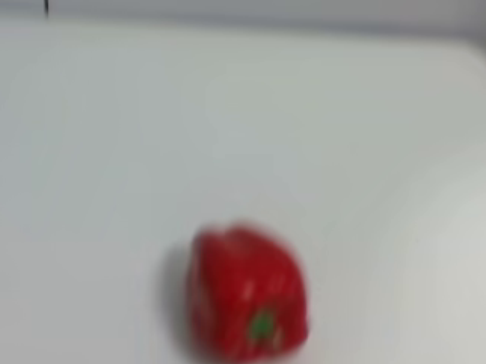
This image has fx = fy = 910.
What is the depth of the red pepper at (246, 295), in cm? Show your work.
True size ≈ 8.2 cm
Edges: (237, 225), (255, 358)
Size in pixels = √((255 - 237)² + (358 - 225)²) = 134 px
Depth = focal length · true size / size in pixels = 910 · 8.2 / 134 = 55.7 cm
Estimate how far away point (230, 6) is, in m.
0.754
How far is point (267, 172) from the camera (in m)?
0.659
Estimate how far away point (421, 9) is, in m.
0.755
